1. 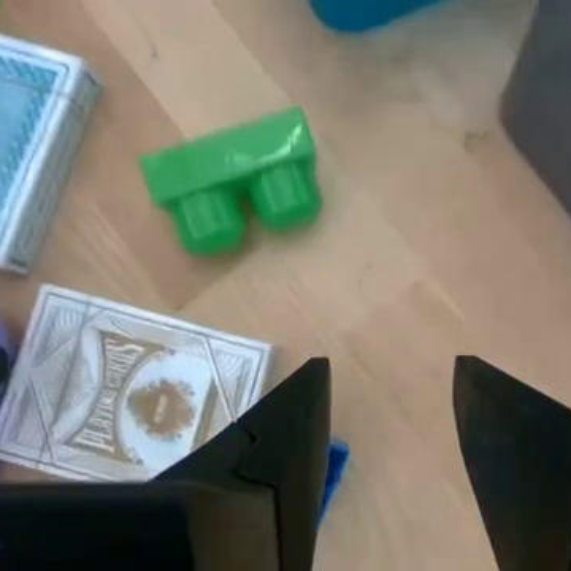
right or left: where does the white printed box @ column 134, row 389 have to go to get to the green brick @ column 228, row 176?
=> Right.
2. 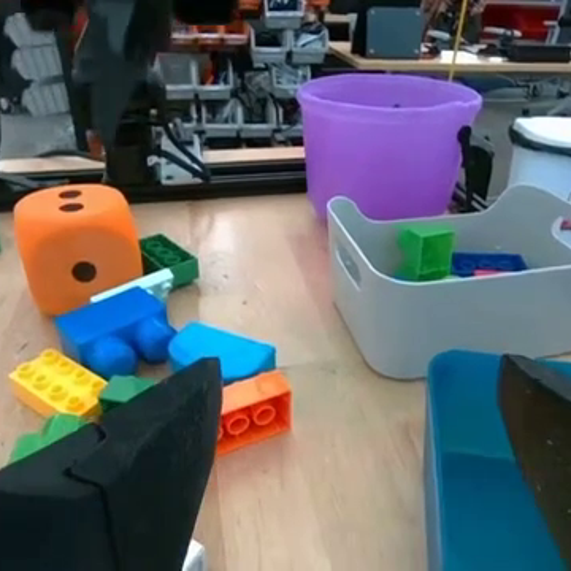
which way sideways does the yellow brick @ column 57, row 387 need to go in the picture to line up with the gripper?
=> Right.
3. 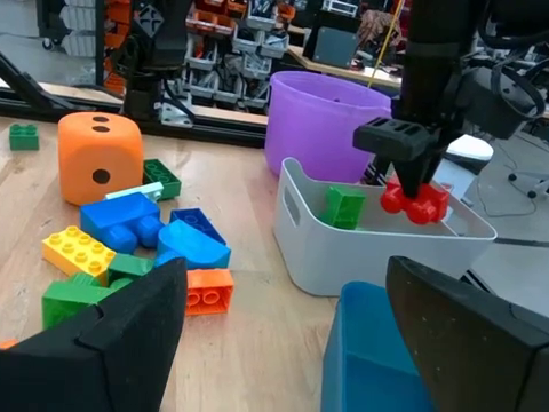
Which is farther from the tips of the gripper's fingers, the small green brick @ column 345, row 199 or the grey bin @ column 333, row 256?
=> The small green brick.
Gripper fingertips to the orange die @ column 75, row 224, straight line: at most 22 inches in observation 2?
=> Yes.
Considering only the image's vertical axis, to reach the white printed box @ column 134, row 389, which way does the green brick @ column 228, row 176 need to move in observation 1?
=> Down.
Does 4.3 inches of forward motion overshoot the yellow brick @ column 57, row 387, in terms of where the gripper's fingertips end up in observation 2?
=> No.
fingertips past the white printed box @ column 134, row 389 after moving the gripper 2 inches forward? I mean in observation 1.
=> No.
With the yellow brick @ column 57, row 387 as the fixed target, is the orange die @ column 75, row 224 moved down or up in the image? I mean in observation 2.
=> Down.
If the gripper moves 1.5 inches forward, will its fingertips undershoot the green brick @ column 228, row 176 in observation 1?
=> Yes.
